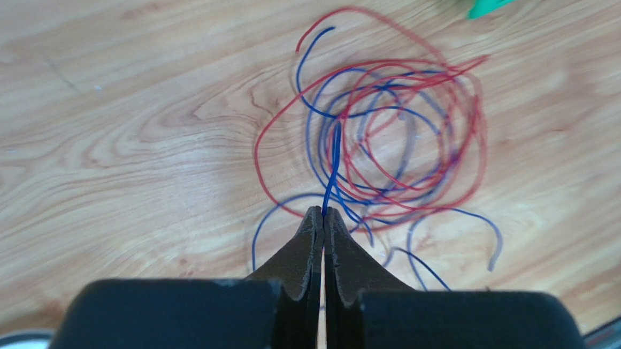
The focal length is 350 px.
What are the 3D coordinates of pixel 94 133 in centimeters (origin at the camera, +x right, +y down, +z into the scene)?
(-13.8, -2.6, 22.7)

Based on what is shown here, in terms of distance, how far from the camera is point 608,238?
1.113 ft

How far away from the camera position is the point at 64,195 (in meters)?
0.234

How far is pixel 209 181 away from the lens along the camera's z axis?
0.818ft

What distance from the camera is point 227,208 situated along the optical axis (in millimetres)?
257

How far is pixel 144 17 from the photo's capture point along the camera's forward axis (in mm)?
214

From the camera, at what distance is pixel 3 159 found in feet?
0.728

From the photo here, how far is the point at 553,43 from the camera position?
0.268 meters

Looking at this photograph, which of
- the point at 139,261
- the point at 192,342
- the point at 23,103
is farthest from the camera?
the point at 139,261

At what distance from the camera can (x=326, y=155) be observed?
0.259 meters

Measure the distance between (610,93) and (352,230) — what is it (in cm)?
25.8

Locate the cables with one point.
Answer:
[389,130]

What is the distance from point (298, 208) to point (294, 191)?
0.015m

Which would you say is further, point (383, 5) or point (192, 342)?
point (383, 5)

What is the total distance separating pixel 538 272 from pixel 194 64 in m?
0.363

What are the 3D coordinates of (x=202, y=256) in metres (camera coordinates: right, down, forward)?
(-0.080, 0.062, 0.264)

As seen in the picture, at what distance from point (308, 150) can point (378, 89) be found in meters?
0.068
